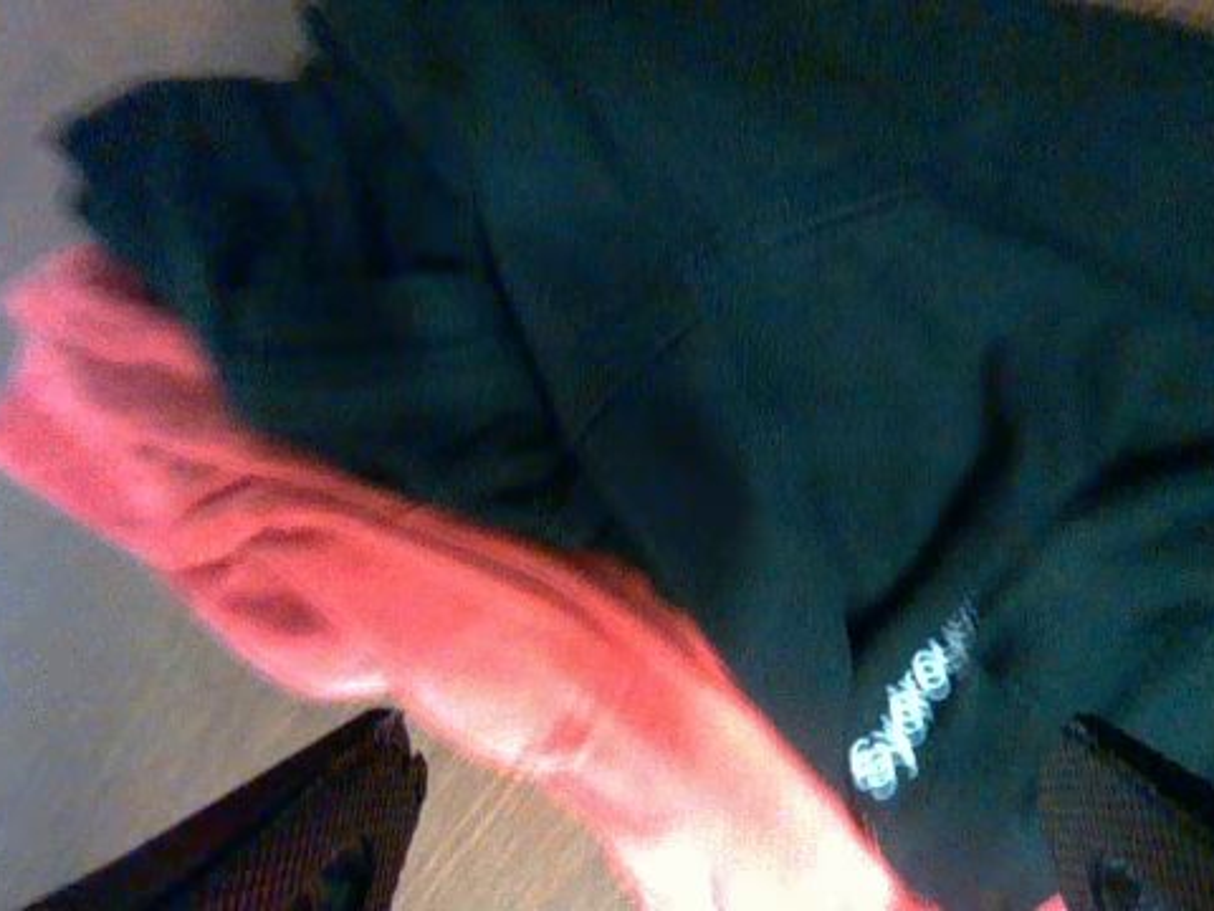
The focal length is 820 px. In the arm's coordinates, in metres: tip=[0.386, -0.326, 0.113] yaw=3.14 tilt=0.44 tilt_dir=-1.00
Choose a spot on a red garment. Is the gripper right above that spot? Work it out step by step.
Red garment: pixel (373, 598)
Spot straight below the gripper: (831, 585)
Error right in the picture ≈ -0.103 m
Error up in the picture ≈ -0.005 m
Picture right, in the arm's axes = (cos(yaw), sin(yaw)) = (cos(3.14), sin(3.14)) = (-1.000, 0.002)
Picture up, in the arm's axes = (-sin(yaw), cos(yaw)) = (-0.002, -1.000)
Move = error right × picture right + error up × picture up = -0.103 × (-1.000, 0.002) + (-0.005) × (-0.002, -1.000) = (0.103, 0.005) m
Goal = tip + move = (0.386, -0.326) + (0.103, 0.005) = (0.489, -0.321) m
Distance to move = √(0.103² + 0.005²) = 0.103 m
Lined up (within 0.02 m)? 0.103 ≥ 0.02, so no
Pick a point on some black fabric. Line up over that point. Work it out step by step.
Black fabric: pixel (914, 315)
Spot straight below the gripper: (831, 585)
Error right in the picture ≈ 0.017 m
Error up in the picture ≈ 0.060 m
Picture right, in the arm's axes = (cos(yaw), sin(yaw)) = (cos(3.14), sin(3.14)) = (-1.000, 0.002)
Picture up, in the arm's axes = (-sin(yaw), cos(yaw)) = (-0.002, -1.000)
Move = error right × picture right + error up × picture up = 0.017 × (-1.000, 0.002) + 0.060 × (-0.002, -1.000) = (-0.017, -0.060) m
Goal = tip + move = (0.386, -0.326) + (-0.017, -0.060) = (0.369, -0.386) m
Distance to move = √((-0.017)² + (-0.060)²) = 0.062 m
Lined up to begin with (within 0.02 m)? 0.062 ≥ 0.02, so no
